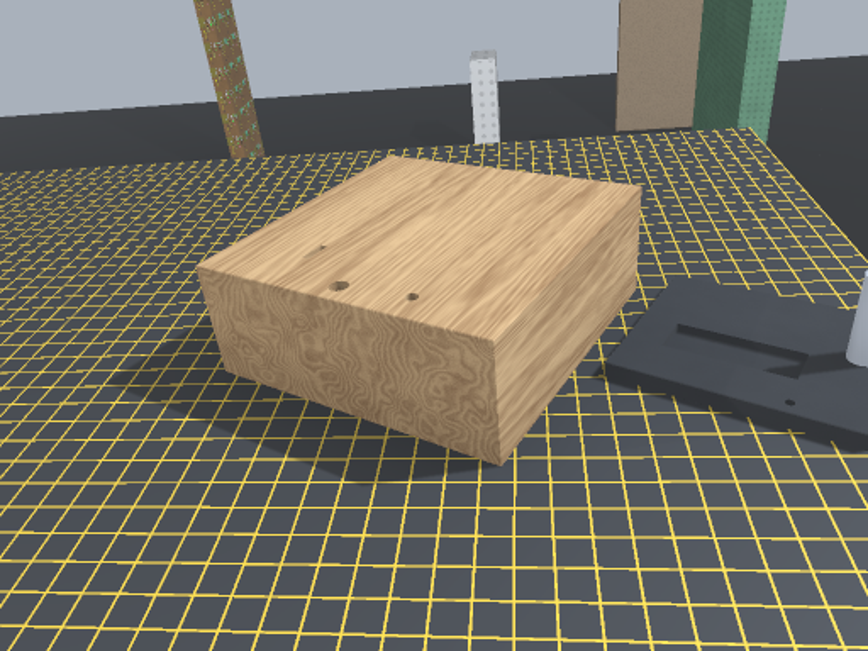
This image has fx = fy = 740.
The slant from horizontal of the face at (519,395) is 90 deg.
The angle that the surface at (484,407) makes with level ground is 90 deg.
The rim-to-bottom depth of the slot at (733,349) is 5 millimeters.
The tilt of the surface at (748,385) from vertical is 90 deg.
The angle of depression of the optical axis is 31 deg.
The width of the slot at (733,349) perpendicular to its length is 25 millimeters.
